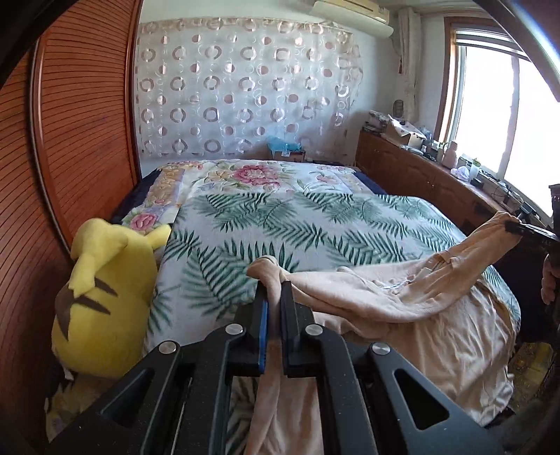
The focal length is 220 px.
Along the viewing direction, how far away is the point at [289, 70], in m?
roughly 1.51 meters
Looking at this photo, is the point at [207, 126] farther from the camera than the point at [195, 325]? Reply YES or NO.
YES
Let me know the depth of the point at [115, 92]. Report lengths in m.
roughly 0.61 meters
How far back from the lens is the point at [268, 68], in m?
roughly 1.48 meters
How long would a straight line from the point at [115, 92] to the point at [274, 59] be, in m?
roughly 1.41 meters
If you measured straight from the point at [195, 325] to the point at [289, 70] with a ruler, what would you get, in m?
roughly 2.06 meters
From where this photo was taken, how far away is the point at [243, 160], in m?
roughly 1.35 meters
What depth would a depth sensor at the camera report for the point at [274, 59], in m?
roughly 1.43 meters
